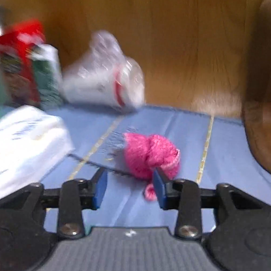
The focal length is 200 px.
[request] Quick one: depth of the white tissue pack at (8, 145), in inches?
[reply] I'd say 7.8 inches.
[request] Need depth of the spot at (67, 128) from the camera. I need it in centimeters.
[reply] 32.7 centimeters from the camera.
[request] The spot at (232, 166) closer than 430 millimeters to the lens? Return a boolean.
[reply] true
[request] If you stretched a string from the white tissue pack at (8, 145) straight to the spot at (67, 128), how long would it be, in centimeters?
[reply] Around 13.6 centimeters, point to point.
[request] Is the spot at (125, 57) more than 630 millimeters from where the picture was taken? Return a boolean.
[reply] false
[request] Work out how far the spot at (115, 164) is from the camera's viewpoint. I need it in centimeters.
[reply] I'd say 26.1 centimeters.
